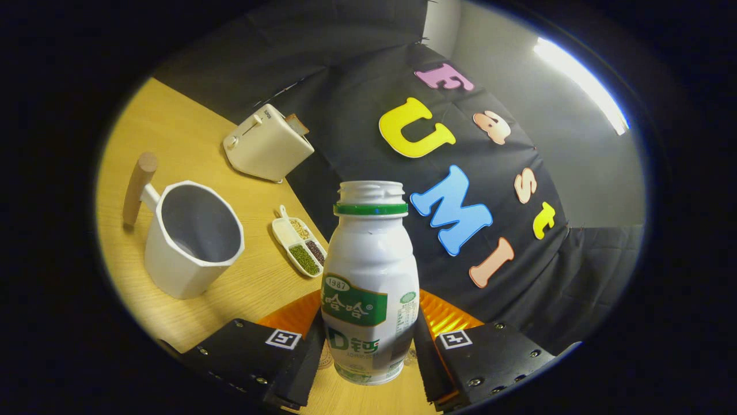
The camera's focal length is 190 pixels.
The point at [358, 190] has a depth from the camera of 0.090 m.
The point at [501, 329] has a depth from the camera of 0.060 m.
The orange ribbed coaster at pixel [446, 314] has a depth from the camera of 0.095 m.
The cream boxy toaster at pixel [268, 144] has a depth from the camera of 0.341 m.
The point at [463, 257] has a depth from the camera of 0.738 m.
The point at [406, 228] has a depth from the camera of 0.735 m.
